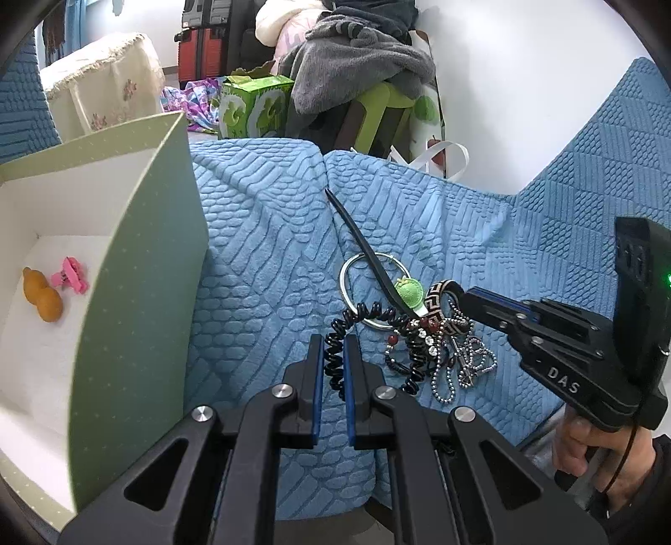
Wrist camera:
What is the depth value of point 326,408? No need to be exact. Roughly 146 mm.
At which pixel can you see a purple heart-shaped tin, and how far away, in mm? Not in view.
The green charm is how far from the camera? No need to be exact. Roughly 194 mm.
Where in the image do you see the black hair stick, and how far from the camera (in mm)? 369,255, 204 mm
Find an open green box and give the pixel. 139,260
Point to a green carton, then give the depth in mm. 251,109, 520 mm
